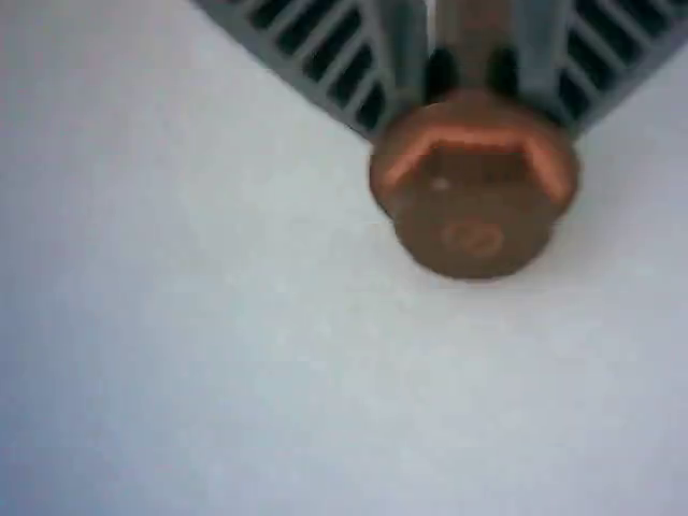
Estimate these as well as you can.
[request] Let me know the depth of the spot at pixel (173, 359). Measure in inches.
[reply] 5.1
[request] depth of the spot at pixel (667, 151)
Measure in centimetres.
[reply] 12.7
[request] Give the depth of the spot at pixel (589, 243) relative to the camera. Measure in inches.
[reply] 5.5
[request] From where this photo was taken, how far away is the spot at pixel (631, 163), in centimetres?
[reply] 12.6
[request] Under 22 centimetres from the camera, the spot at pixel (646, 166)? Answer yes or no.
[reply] Yes
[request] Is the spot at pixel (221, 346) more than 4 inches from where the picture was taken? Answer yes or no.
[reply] Yes
